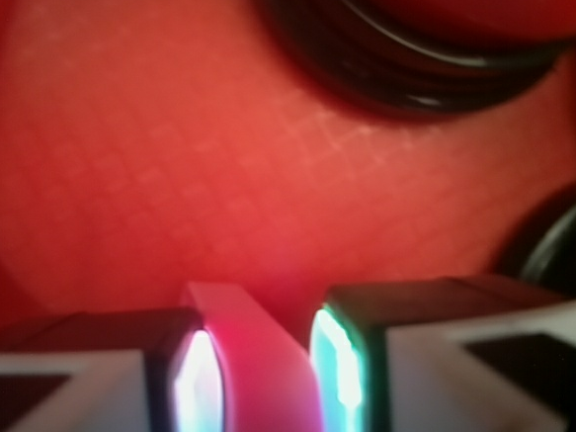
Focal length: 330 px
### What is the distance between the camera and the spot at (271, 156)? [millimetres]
79

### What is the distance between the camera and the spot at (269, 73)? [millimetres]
77

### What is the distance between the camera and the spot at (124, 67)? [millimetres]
72

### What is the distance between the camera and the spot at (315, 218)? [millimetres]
82

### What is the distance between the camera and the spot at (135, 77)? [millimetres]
73

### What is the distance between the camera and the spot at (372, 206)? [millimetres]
83

